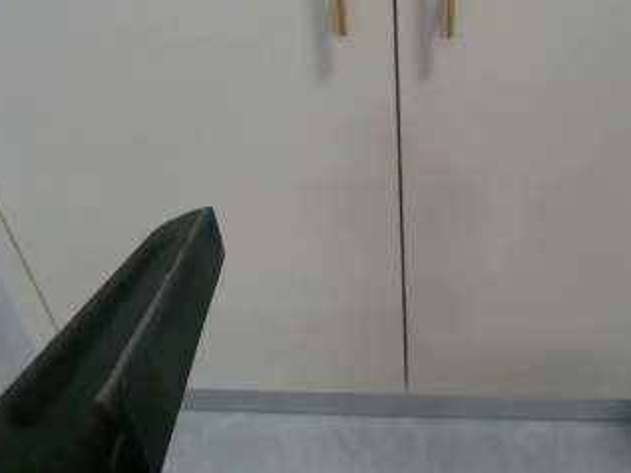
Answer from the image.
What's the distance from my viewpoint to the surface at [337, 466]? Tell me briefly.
Relative to the camera, the surface at [337, 466] sits at a depth of 80.6 centimeters.
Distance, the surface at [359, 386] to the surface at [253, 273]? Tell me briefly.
Going straight from the surface at [359, 386] to the surface at [253, 273] covers 19.8 centimeters.
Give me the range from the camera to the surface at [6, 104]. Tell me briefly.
From the lens, the surface at [6, 104] is about 60.3 centimeters away.
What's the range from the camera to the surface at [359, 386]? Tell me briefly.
Measured from the camera, the surface at [359, 386] is 76.1 centimeters away.
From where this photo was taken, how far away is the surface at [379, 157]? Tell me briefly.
The surface at [379, 157] has a depth from the camera of 57.3 centimeters.
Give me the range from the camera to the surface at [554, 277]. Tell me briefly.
Measured from the camera, the surface at [554, 277] is 62.1 centimeters away.
